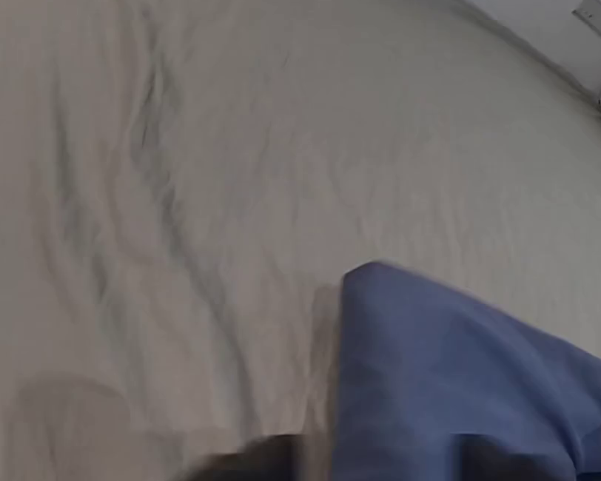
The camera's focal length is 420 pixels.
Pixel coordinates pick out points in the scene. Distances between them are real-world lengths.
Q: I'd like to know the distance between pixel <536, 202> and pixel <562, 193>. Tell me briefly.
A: The 3D distance between pixel <536, 202> and pixel <562, 193> comes to 8.6 centimeters.
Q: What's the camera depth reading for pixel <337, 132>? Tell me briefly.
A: Pixel <337, 132> sits 28.6 centimeters from the camera.
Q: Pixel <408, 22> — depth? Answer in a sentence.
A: Seen from the camera, pixel <408, 22> lies at a depth of 52.2 centimeters.
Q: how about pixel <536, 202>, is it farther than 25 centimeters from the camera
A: yes
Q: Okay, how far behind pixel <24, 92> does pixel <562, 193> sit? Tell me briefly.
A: Depth-wise, pixel <562, 193> exceeds pixel <24, 92> by 22.4 centimeters.
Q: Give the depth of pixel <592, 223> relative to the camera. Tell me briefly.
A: The distance between the lens and pixel <592, 223> is 42.3 centimeters.
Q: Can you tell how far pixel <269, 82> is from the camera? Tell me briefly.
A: Judging by eye, pixel <269, 82> is 28.9 centimeters from the camera.
